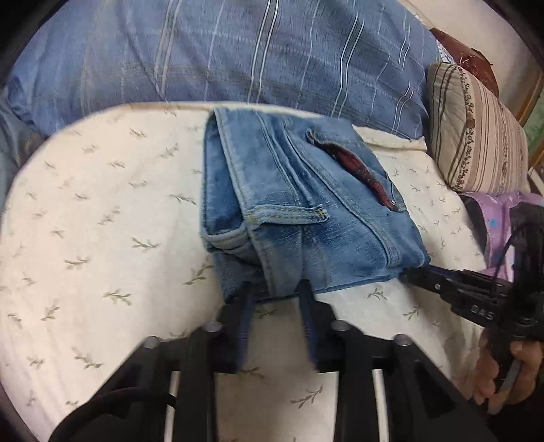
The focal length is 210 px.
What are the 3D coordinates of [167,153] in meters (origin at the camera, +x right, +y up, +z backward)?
(-0.112, 0.081, -0.189)

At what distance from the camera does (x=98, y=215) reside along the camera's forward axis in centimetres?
13.4

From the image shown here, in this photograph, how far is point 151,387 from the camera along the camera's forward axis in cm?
4.4

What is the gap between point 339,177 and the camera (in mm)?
148

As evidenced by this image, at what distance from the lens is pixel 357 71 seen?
265 mm

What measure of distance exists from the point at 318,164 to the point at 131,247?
6.13 inches

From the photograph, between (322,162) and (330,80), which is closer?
(322,162)

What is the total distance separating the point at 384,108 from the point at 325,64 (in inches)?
5.72

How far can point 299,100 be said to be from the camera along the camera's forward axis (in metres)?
0.282

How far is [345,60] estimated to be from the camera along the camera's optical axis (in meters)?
0.251

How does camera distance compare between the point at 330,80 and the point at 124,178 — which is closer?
the point at 124,178

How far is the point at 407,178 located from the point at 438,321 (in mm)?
243

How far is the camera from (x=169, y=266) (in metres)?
0.133

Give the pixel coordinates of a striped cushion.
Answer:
(476, 136)

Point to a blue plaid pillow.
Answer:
[237, 50]

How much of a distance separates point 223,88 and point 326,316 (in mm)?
304

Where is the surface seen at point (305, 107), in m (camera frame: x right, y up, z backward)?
(0.049, 0.197, -0.291)

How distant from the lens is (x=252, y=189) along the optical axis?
0.417ft

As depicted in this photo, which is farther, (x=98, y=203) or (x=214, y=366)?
(x=98, y=203)
